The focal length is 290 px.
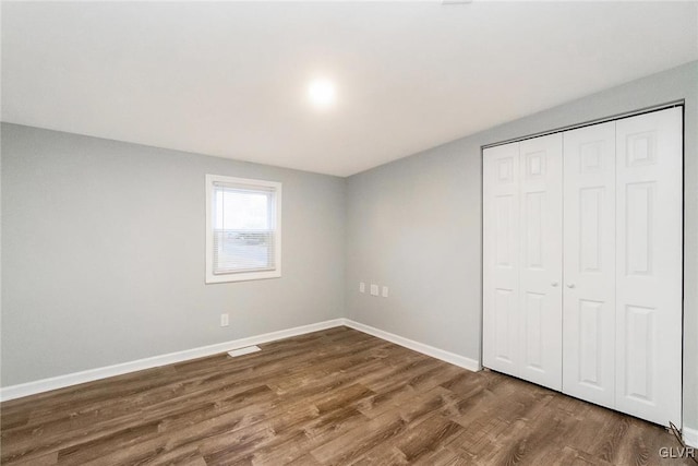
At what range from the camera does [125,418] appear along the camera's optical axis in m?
2.20

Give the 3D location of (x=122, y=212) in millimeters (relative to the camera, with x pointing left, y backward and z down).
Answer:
(2308, -2980, -211)

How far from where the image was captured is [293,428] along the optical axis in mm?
2076

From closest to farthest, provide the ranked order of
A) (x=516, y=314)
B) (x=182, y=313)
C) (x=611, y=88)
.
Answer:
(x=611, y=88)
(x=516, y=314)
(x=182, y=313)

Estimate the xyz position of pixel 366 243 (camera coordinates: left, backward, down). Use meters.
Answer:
(-0.27, -4.35, 0.16)

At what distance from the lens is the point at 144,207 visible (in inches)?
122

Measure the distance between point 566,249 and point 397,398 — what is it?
6.24ft

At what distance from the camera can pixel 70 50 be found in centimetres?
165

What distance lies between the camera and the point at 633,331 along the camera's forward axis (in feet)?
7.01

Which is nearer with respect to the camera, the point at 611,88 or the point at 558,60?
the point at 558,60

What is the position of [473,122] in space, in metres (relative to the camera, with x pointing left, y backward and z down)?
(-1.18, -2.77, -1.04)

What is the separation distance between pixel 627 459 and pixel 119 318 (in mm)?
4188

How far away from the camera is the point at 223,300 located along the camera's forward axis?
356 centimetres

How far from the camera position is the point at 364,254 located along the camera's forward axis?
4.39 metres

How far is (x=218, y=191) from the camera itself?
3.61 meters

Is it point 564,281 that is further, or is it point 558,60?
point 564,281

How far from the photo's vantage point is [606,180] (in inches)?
88.7

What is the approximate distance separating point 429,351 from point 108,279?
348cm

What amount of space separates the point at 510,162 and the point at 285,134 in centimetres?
224

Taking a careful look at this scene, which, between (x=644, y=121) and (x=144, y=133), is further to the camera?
(x=144, y=133)

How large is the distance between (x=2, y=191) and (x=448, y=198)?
4137 mm

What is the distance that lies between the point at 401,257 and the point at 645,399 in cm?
242

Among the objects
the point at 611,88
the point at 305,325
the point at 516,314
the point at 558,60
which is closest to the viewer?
the point at 558,60
